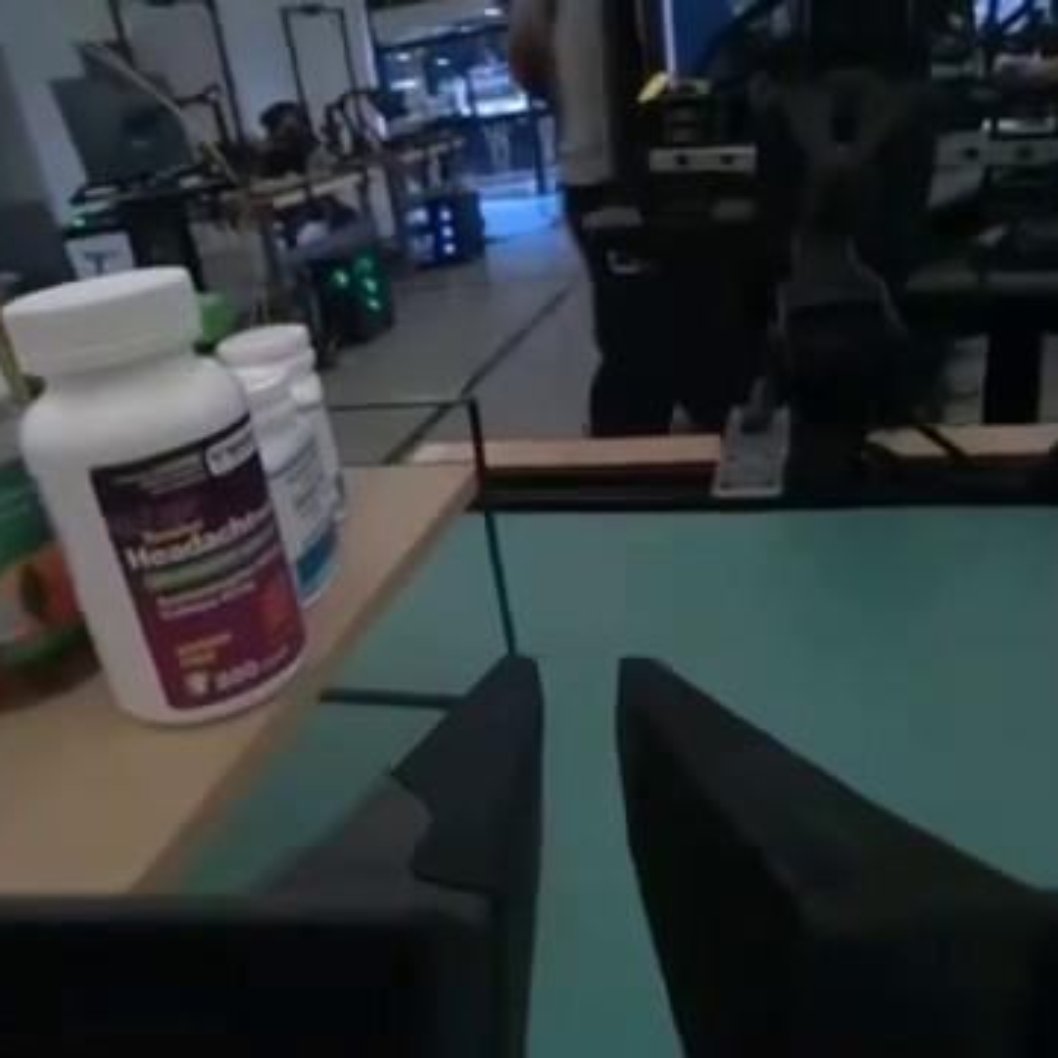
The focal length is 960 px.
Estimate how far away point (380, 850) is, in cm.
6.4
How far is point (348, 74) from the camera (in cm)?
481.5
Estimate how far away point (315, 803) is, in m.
0.479
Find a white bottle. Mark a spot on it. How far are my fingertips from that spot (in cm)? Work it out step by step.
Where the fingertips would meet: pixel (581, 704), depth ≈ 11.0 cm
White bottle: pixel (136, 427), depth ≈ 25.2 cm
Forward = object depth − fingertip depth = 25.2 − 11.0 = 14.2 cm
Right of the fingertips ≈ -10.5 cm
Down from the fingertips ≈ -4.8 cm
Distance = √(forward² + right² + down²) = √(14.2² + (-10.5)² + (-4.8)²) = 18.3 cm
